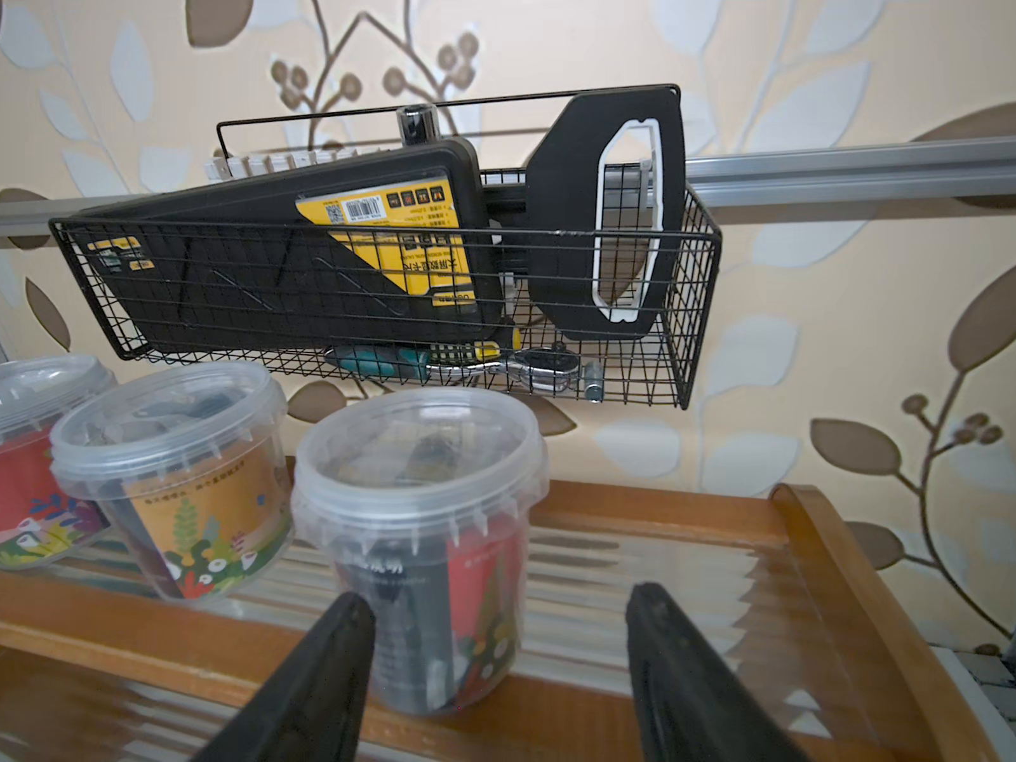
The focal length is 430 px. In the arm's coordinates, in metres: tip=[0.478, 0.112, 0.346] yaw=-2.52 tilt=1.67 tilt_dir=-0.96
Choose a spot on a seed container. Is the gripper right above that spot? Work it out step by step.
Seed container: pixel (420, 541)
Where the gripper would land: (508, 742)
Error right in the picture ≈ -0.015 m
Error up in the picture ≈ 0.006 m
Picture right, in the arm's axes = (cos(yaw), sin(yaw)) = (cos(-2.52), sin(-2.52)) = (-0.813, -0.582)
Picture up, in the arm's axes = (-sin(yaw), cos(yaw)) = (0.582, -0.813)
Move = error right * picture right + error up * picture up = -0.015 * (-0.813, -0.582) + 0.006 * (0.582, -0.813) = (0.016, 0.004) m
Target = tip + move = (0.478, 0.112) + (0.016, 0.004) = (0.494, 0.116) m
Distance to move = sqrt(0.016^2 + 0.004^2) = 0.016 m
Lined up (within 0.02 m)? 0.016 < 0.02, so yes
